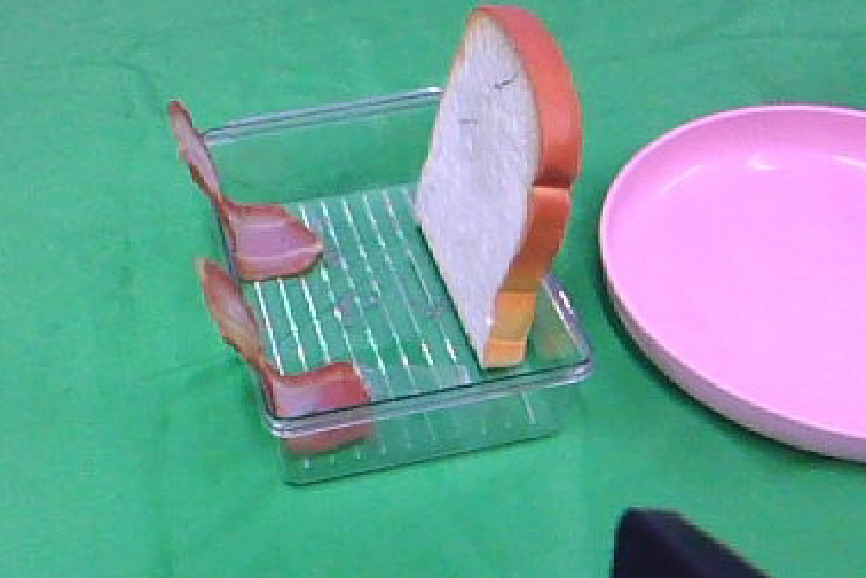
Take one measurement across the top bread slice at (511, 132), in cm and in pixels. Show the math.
Actual size ≈ 13.6 cm
Opposite edges: (460, 320), (542, 24)
Size in pixels = √((542 - 460)² + (320 - 24)²) = 307 px
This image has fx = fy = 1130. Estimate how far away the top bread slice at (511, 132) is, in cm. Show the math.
Distance = focal length × actual size / size in pixels = 1130 × 13.6 / 307 = 50.1 cm
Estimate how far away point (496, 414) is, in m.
0.450
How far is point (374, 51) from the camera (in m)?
0.676
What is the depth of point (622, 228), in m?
0.531
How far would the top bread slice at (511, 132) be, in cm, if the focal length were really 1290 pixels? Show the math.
Distance = focal length × actual size / size in pixels = 1290 × 13.6 / 307 = 57.1 cm
